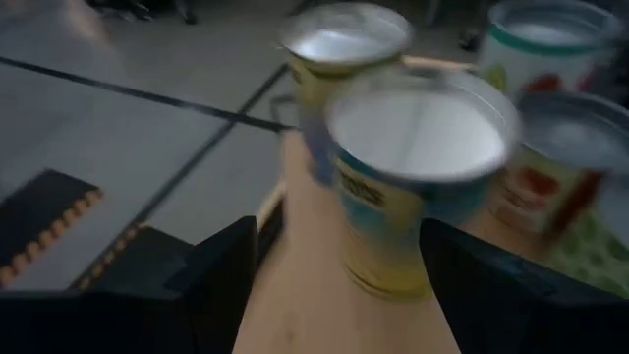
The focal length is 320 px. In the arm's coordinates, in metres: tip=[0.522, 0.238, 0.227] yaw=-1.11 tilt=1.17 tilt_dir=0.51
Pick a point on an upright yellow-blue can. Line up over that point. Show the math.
Upright yellow-blue can: pixel (413, 187)
Going straight down, the gripper lands at: (352, 328)
Gap right in the picture ≈ 0.023 m
Gap up in the picture ≈ 0.009 m
Picture right, in the arm's axes = (cos(yaw), sin(yaw)) = (cos(-1.11), sin(-1.11)) = (0.445, -0.896)
Picture up, in the arm's axes = (-sin(yaw), cos(yaw)) = (0.896, 0.445)
Move = gap right * picture right + gap up * picture up = 0.023 * (0.445, -0.896) + 0.009 * (0.896, 0.445) = (0.018, -0.017) m
Target = tip + move = (0.522, 0.238) + (0.018, -0.017) = (0.540, 0.221) m
Distance to move = sqrt(0.018^2 + (-0.017)^2) = 0.025 m
Lined up to begin with (within 0.02 m)? 0.025 >= 0.02, so no
